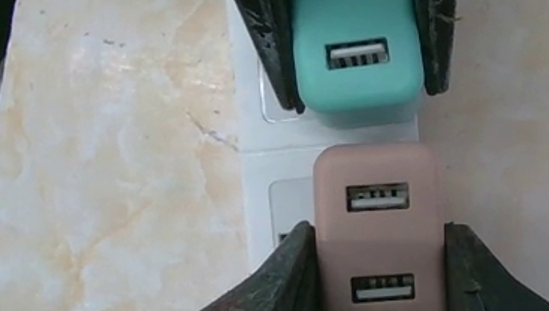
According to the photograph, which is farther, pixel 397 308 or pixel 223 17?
pixel 223 17

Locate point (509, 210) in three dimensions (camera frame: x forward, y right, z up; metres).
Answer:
(0.195, 0.074, -0.017)

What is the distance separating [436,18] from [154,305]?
133 millimetres

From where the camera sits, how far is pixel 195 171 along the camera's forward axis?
0.691ft

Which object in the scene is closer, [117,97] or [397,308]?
[397,308]

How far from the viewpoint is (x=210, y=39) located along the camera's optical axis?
0.694 ft

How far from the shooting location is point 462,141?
198mm

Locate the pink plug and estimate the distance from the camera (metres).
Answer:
[379,232], 0.126 metres

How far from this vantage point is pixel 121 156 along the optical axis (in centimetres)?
21.4

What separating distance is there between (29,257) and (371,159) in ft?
0.44

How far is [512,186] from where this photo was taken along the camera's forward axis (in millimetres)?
195

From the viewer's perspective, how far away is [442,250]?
125 mm

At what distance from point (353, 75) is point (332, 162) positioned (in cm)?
1.8

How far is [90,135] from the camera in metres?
0.22

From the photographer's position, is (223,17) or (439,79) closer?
(439,79)

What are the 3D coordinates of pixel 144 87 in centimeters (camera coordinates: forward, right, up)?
(21.4, -3.9, 2.1)

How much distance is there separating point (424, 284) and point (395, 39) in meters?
0.05

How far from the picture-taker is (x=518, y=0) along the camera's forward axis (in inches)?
7.73
